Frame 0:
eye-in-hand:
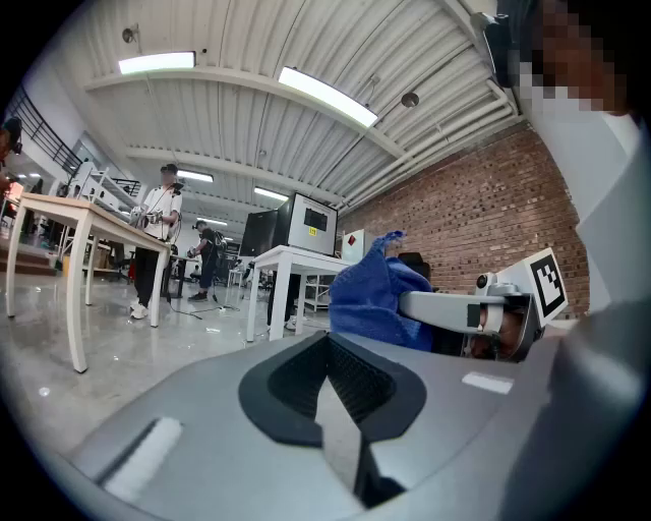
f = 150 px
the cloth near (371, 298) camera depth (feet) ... 0.4
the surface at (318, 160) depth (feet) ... 8.8
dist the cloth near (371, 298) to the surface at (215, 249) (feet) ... 10.3
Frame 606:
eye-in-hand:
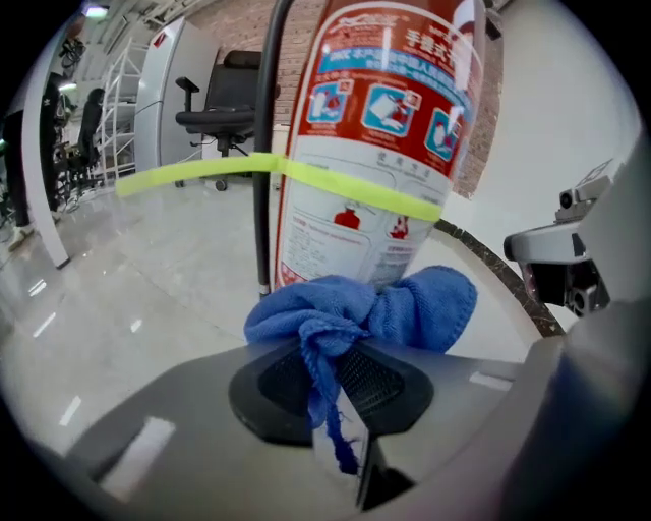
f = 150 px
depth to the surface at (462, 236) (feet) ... 3.3
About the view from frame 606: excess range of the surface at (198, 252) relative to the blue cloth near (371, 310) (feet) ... 0.7
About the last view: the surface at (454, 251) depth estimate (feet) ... 2.3
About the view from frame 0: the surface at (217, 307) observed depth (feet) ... 7.1
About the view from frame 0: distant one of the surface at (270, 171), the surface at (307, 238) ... surface at (270, 171)
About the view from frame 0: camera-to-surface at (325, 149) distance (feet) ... 7.9
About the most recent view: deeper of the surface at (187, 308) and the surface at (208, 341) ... surface at (187, 308)
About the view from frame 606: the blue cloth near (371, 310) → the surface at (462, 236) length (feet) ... 4.8
